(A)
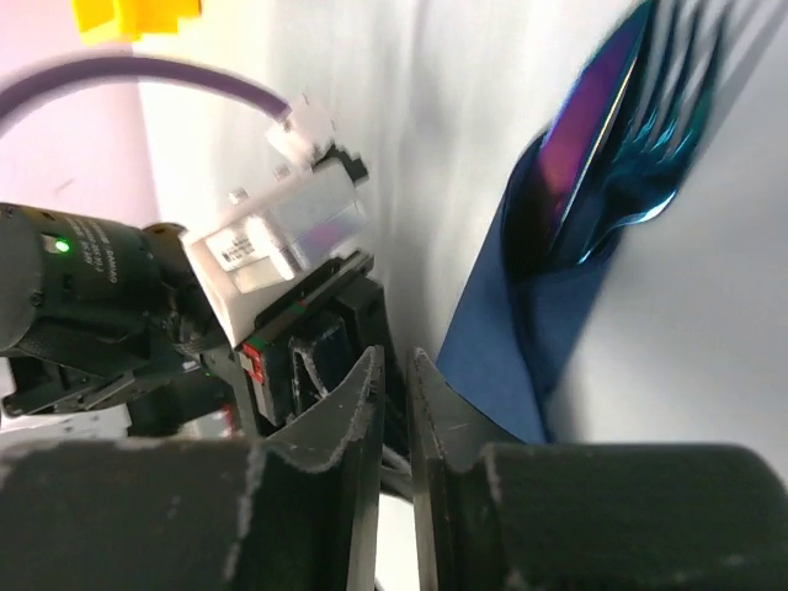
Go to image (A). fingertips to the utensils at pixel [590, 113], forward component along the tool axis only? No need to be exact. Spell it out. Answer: five centimetres
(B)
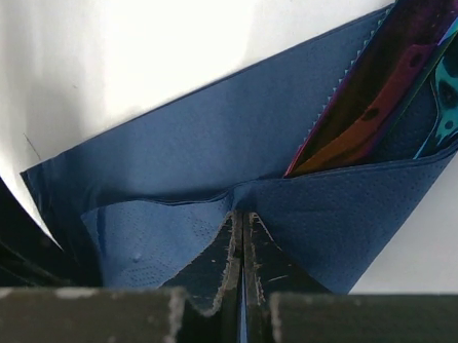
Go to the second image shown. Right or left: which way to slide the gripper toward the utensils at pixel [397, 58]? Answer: right
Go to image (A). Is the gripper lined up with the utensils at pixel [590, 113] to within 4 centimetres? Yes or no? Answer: no
